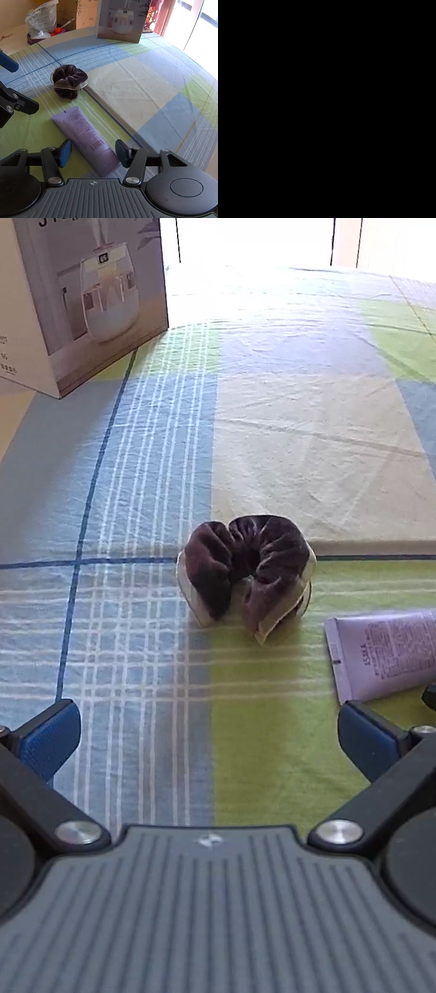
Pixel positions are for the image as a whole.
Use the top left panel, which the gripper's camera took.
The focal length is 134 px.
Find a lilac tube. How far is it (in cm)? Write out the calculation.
Position in the image: (83, 133)
Opposite edges: (77, 148), (98, 131)
Apparent size = √((98 - 77)² + (148 - 131)²) = 27 px
Physical size ≈ 3.1 cm
Depth = focal length × physical size / apparent size = 134 × 3.1 / 27 = 15.4 cm
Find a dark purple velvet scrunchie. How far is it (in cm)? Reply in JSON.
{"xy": [69, 82], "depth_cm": 18.2}
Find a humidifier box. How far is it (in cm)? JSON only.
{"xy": [122, 14], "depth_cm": 28.2}
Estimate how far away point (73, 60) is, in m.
0.27
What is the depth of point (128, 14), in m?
0.28
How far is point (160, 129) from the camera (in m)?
0.18
